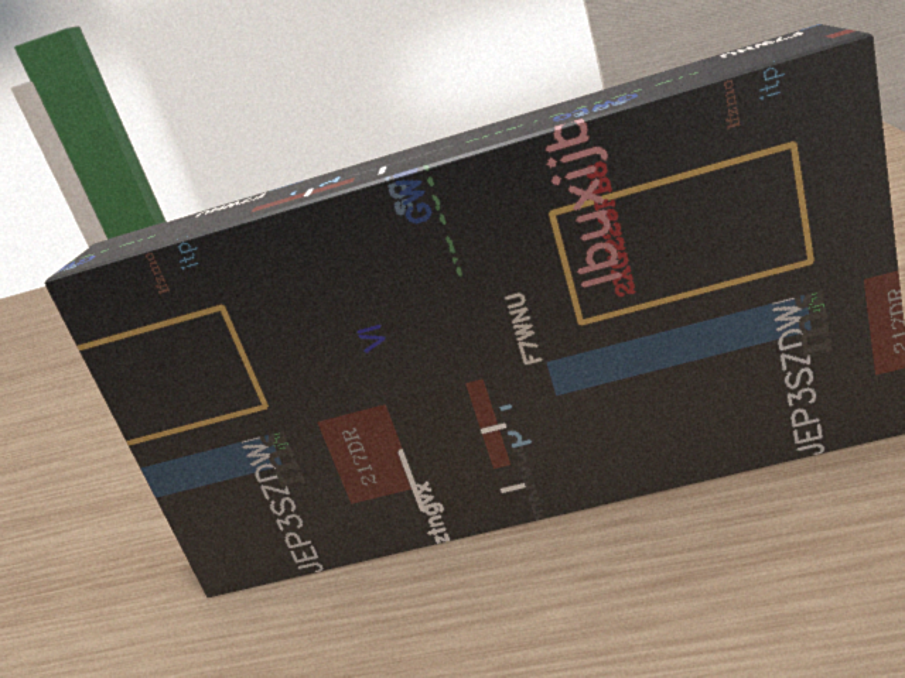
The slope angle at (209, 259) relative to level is 90 deg.
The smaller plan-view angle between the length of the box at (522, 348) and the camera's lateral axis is 1 deg.
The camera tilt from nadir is 68 deg.
